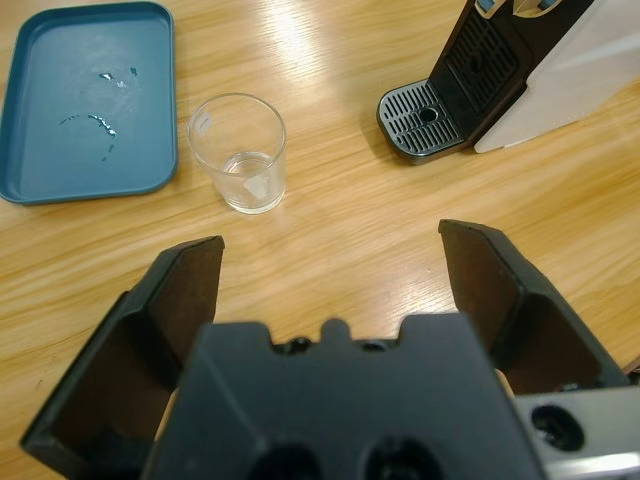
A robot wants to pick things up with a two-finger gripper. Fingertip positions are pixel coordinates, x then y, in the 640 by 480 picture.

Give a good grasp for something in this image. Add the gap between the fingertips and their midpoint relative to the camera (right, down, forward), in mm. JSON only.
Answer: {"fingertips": [[185, 154], [290, 132]], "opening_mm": 90, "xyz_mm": [-74, -99, 252]}

